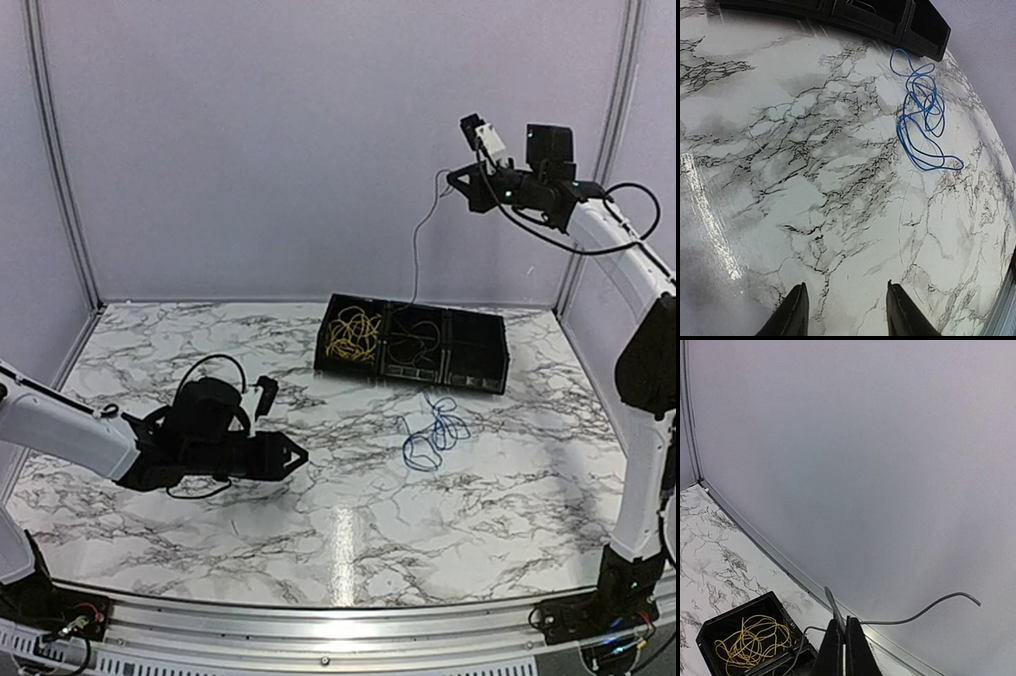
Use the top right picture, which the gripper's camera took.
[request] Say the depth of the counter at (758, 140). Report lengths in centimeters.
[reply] 16.0
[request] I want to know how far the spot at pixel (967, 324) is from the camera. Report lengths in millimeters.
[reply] 217
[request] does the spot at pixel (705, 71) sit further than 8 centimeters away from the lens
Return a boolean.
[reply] True
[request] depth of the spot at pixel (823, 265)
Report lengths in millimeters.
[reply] 154
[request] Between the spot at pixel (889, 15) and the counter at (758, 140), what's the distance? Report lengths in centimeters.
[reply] 26.7
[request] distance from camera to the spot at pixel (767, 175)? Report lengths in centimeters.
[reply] 15.5
